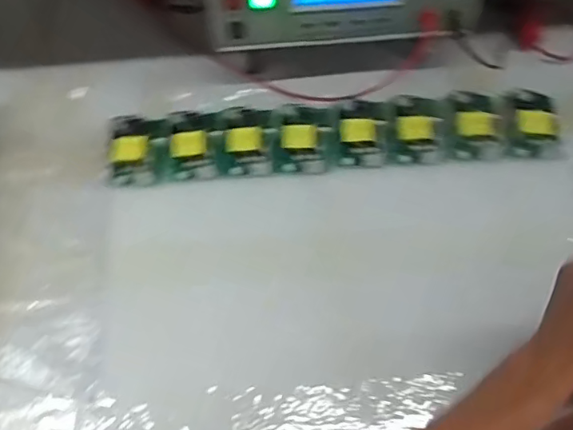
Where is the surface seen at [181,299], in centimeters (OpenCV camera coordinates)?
(-10.7, 8.5, 55.9)

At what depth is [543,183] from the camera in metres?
0.564

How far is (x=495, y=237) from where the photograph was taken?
55.5 cm

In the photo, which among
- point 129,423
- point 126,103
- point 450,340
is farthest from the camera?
point 126,103

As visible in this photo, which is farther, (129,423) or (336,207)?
(336,207)

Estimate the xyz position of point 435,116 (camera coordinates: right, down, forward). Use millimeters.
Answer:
(160, -106, 591)

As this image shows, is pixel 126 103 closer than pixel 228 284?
No

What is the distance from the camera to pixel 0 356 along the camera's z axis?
0.517 metres

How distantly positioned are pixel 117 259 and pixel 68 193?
0.321ft

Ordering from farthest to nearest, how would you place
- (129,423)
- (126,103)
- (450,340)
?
(126,103)
(450,340)
(129,423)

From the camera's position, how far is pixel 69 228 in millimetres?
572

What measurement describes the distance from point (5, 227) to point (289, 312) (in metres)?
0.311

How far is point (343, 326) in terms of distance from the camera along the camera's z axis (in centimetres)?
56.2

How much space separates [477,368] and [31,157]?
520 millimetres

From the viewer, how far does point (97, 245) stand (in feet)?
1.842

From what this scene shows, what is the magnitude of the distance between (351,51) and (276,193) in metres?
0.181

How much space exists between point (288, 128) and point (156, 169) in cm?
14.4

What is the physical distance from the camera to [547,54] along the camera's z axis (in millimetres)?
637

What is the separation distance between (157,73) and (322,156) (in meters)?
0.232

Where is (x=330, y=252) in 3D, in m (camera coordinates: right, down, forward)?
(0.045, 0.038, 0.566)

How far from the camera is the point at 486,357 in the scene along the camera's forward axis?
1.767 ft

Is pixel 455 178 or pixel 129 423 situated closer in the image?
pixel 129 423

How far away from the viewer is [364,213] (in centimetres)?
56.8
